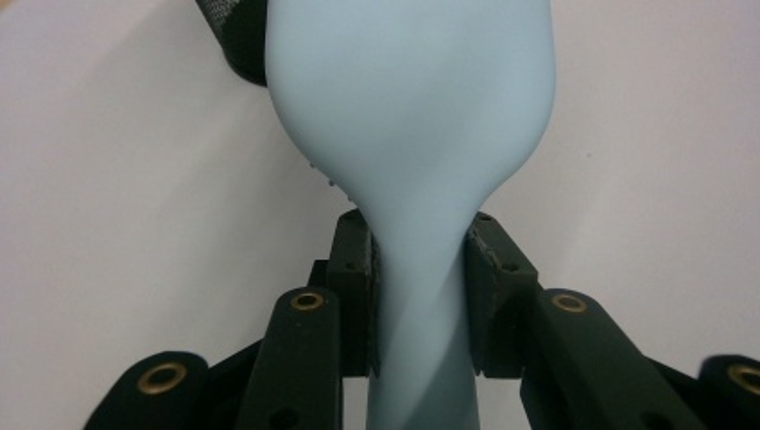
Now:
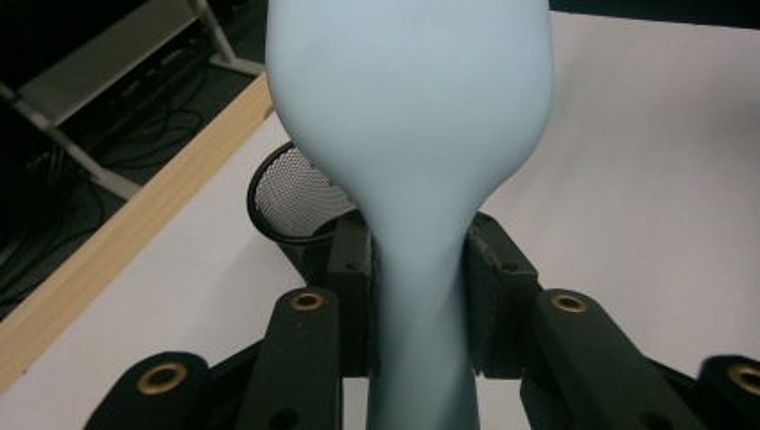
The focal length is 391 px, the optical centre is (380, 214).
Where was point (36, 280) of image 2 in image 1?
out of view
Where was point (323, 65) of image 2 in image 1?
moved
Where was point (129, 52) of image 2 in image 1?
out of view
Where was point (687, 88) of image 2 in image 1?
out of view
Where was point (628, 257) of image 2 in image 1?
[651, 40]
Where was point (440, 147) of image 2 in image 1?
moved
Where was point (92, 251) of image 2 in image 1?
out of view
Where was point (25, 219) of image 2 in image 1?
out of view
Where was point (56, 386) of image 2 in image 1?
out of view
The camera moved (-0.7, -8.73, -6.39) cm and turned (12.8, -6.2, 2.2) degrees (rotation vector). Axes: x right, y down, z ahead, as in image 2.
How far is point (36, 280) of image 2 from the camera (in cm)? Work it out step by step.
Same point in image 1: out of view, so can't triangulate
Depth by eye ≈ 128.4 cm
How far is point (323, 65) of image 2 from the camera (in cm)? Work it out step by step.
Same point in image 1: it moved, so can't triangulate
Depth by eye ≈ 7.3 cm
